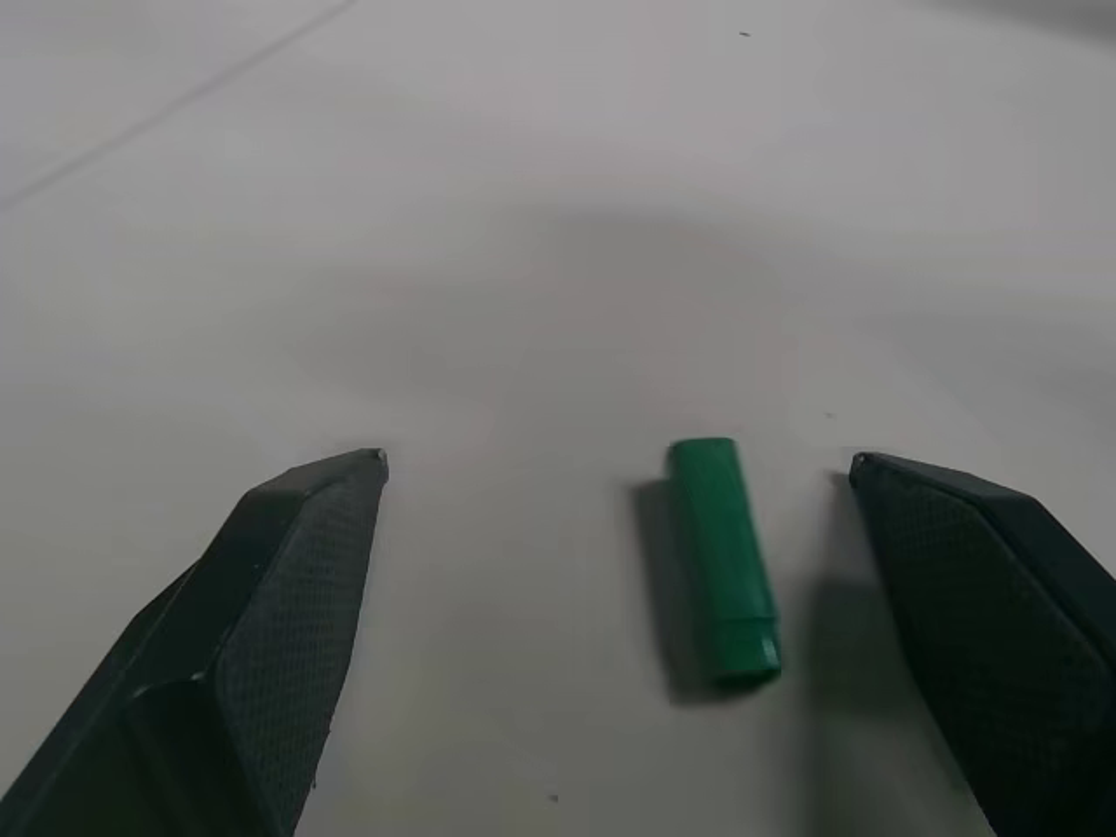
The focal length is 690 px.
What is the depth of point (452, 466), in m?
0.107
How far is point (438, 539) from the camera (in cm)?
10.0
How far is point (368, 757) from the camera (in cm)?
8.2
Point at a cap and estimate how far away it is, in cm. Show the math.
Pixel: (722, 557)
Opposite edges: (698, 438), (748, 688)
Size in the image = √((748 − 698)² + (688 − 438)²) = 255 px
Actual size ≈ 3.4 cm
Depth = focal length × actual size ÷ size in the image = 690 × 3.4 ÷ 255 = 9.2 cm
